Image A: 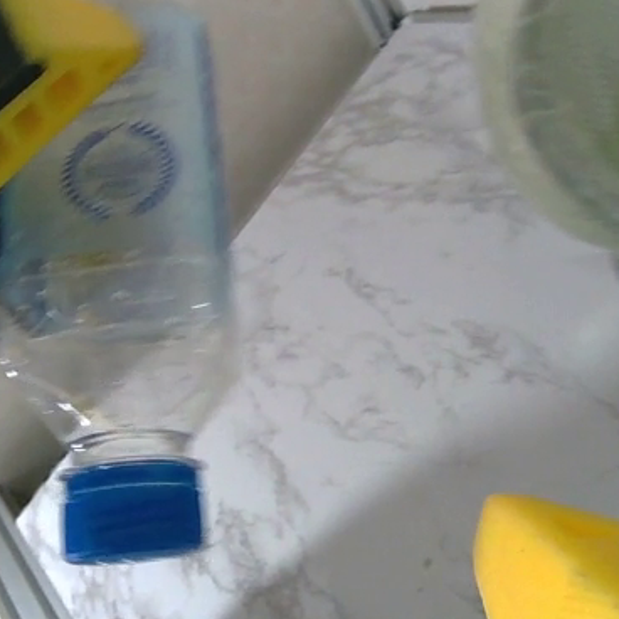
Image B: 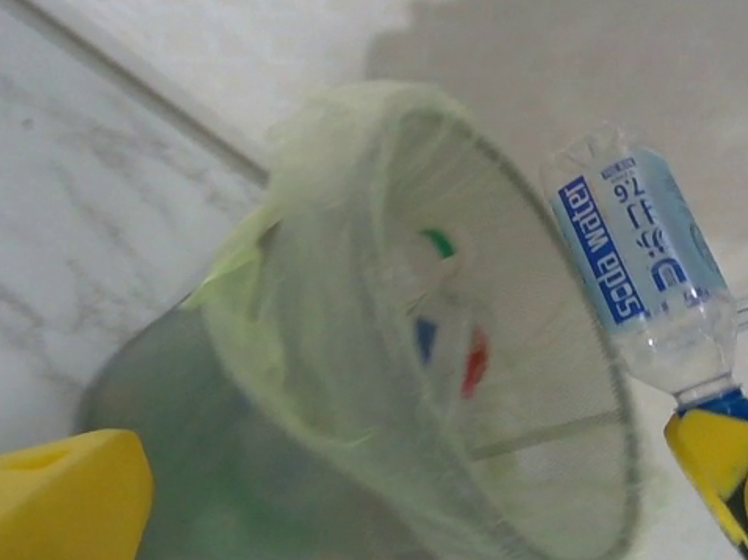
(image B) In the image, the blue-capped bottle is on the right.
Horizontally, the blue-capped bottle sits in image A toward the left.
